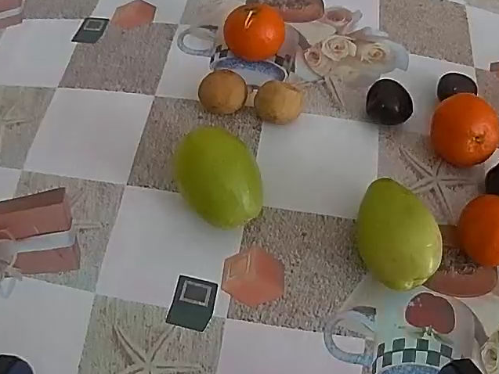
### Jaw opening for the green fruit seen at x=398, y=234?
4.7 cm

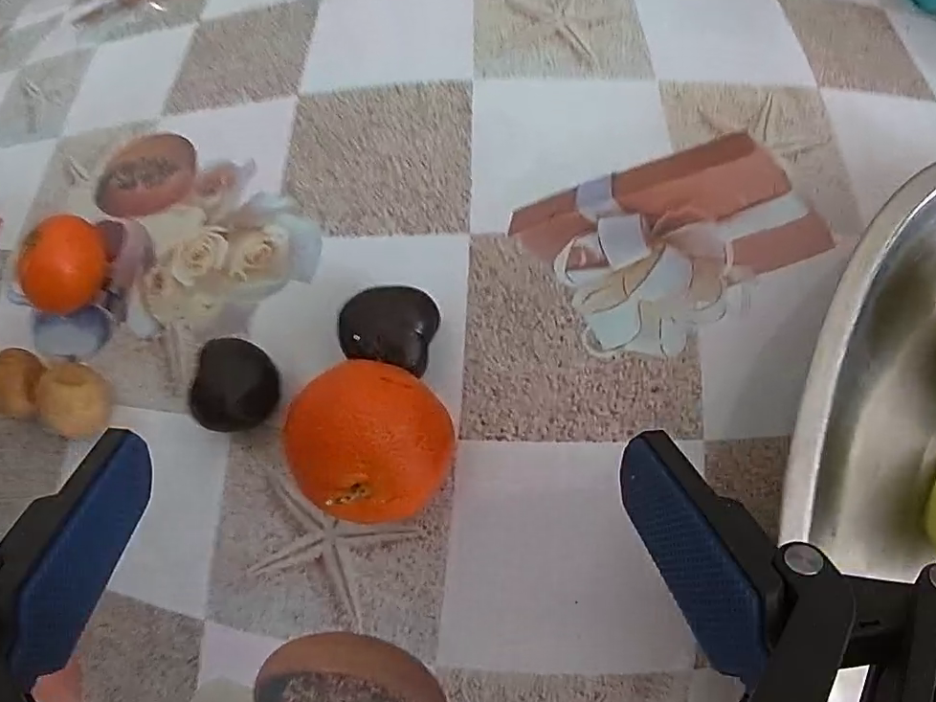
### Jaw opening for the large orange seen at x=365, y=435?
3.8 cm

